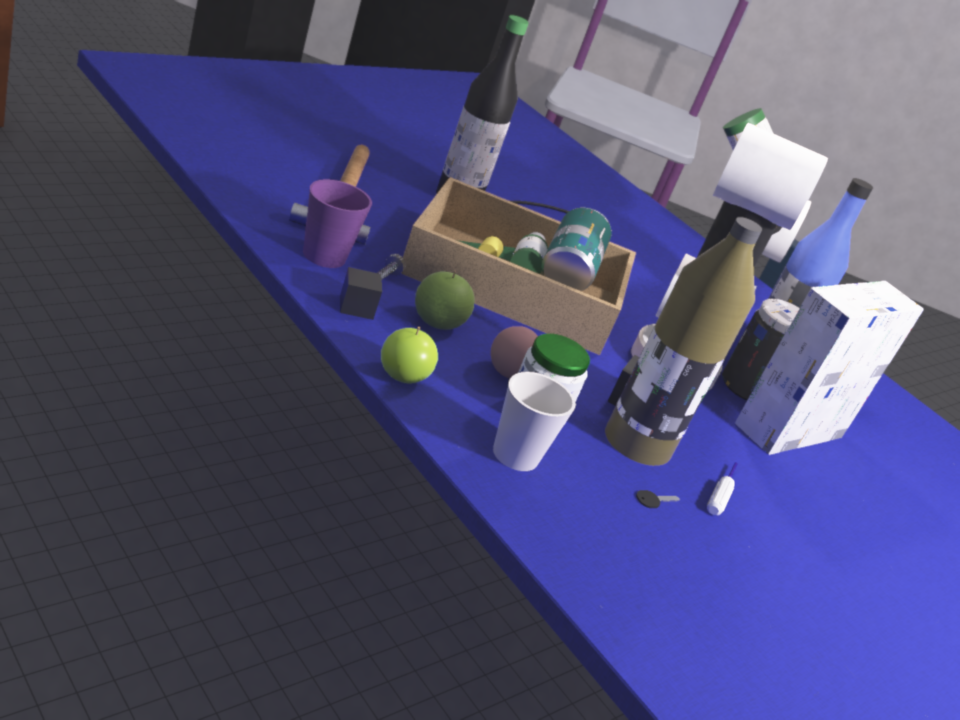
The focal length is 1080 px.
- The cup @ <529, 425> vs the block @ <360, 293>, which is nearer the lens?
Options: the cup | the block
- the cup
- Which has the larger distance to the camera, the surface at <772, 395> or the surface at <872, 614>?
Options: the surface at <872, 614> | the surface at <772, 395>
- the surface at <772, 395>
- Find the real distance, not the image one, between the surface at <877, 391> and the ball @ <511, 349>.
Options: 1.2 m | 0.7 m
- 0.7 m
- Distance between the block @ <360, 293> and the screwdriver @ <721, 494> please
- 0.5 m
